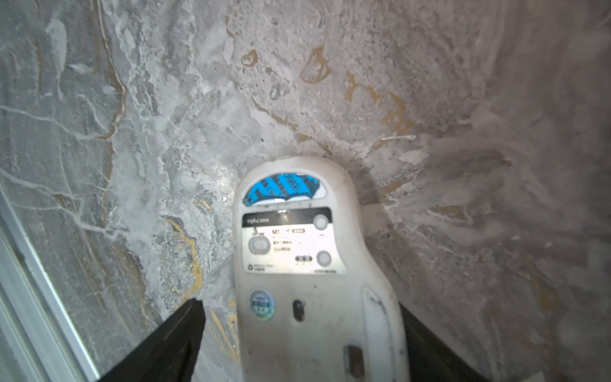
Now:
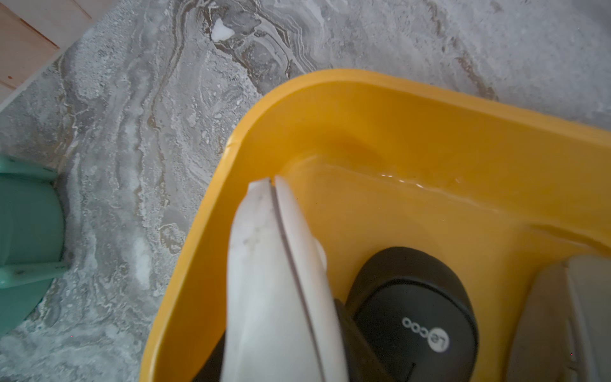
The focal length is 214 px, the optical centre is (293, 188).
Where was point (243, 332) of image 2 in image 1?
moved
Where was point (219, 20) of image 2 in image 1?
out of view
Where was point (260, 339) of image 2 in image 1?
moved
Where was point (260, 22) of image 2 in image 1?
out of view
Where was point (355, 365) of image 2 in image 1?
on the gripper
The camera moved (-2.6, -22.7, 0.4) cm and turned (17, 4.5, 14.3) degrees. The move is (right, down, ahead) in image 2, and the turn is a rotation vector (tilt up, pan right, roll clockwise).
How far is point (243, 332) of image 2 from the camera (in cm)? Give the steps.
Same point in image 1: it moved, so can't triangulate
Estimated depth: about 6.1 cm
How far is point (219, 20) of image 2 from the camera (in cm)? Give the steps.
Same point in image 1: out of view, so can't triangulate
Estimated depth: about 18.3 cm
